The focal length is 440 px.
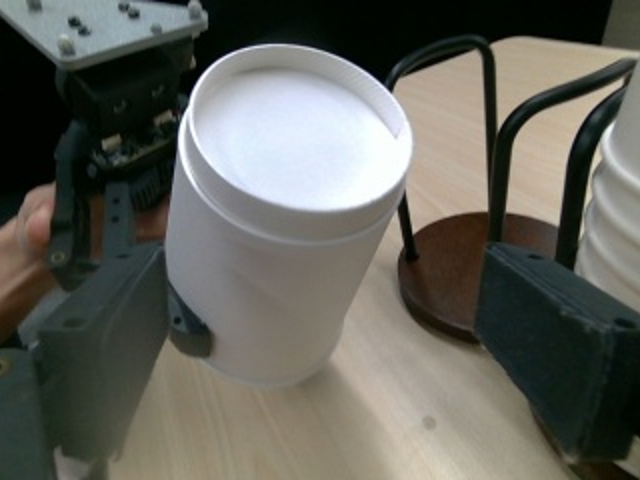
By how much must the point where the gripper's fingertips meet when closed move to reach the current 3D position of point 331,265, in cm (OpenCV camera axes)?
(0.4, 0.1, 2.1)

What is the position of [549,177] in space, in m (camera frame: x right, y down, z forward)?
(0.172, -0.048, 0.344)

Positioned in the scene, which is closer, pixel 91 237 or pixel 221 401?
pixel 91 237

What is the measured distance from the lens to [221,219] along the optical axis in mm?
122

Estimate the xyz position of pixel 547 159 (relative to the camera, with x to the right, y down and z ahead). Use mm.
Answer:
(181, -65, 364)

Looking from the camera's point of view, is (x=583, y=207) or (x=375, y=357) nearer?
(x=583, y=207)

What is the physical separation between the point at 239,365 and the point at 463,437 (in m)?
0.108

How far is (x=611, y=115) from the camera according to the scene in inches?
5.65

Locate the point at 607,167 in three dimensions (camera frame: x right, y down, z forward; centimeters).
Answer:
(8.5, -2.2, 13.6)

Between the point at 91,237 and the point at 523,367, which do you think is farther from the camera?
the point at 91,237

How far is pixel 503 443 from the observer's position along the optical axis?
19.5cm

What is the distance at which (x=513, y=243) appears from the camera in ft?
0.906

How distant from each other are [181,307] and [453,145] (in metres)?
0.328

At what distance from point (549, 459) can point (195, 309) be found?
0.158 metres

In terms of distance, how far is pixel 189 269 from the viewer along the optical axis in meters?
0.144

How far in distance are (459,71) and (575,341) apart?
1.783 feet

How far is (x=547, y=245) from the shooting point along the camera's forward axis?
27.0 centimetres

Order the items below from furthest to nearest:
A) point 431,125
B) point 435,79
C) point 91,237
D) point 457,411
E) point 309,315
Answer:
point 435,79, point 431,125, point 457,411, point 91,237, point 309,315

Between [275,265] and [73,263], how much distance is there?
0.090 meters

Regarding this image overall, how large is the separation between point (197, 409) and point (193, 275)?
0.121 meters

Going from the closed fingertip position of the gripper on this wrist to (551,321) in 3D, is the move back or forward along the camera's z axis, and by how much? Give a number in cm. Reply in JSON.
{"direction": "back", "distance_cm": 3.3}

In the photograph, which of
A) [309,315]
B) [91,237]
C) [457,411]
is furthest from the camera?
[457,411]

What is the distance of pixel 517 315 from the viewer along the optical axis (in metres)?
0.089

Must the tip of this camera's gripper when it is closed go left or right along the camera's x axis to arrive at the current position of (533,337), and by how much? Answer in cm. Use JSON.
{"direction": "right", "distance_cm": 4.0}

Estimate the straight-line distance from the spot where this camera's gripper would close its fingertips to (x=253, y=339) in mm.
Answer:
57

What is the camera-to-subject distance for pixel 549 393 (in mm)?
81

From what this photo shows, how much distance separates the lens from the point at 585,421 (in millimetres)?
73
